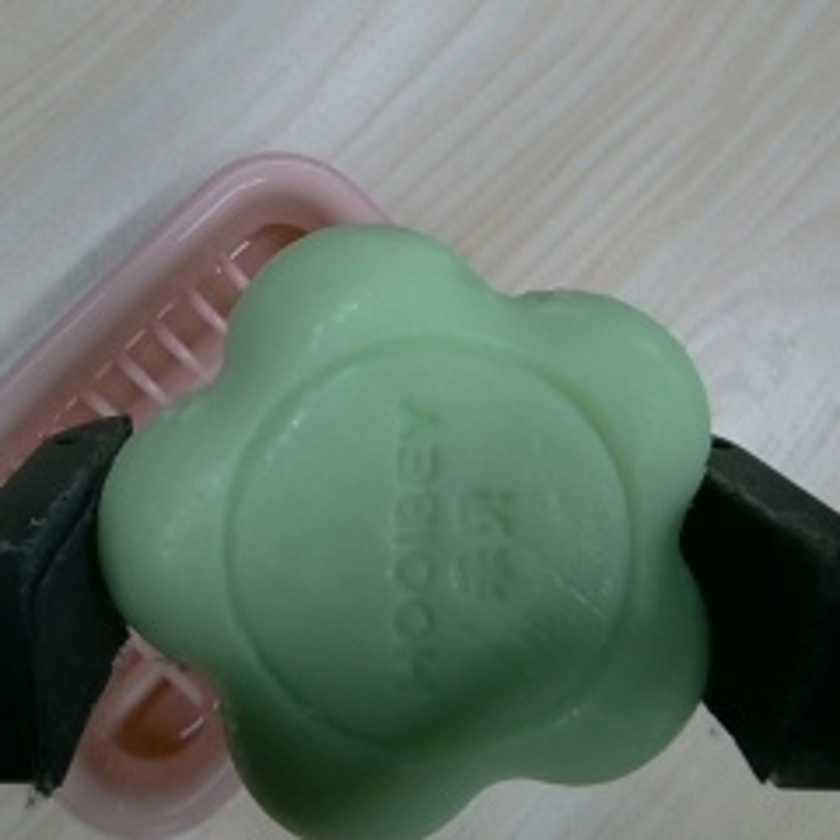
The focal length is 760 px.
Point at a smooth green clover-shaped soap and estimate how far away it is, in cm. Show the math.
Pixel: (404, 540)
Opposite edges: (99, 528), (676, 537)
Size in the image = √((676 − 99)² + (537 − 528)²) = 577 px
Real size ≈ 5.9 cm
Distance = focal length × real size ÷ size in the image = 760 × 5.9 ÷ 577 = 7.8 cm
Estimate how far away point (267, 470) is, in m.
0.072
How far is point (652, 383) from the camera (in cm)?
7.6
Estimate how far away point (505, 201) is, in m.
0.184
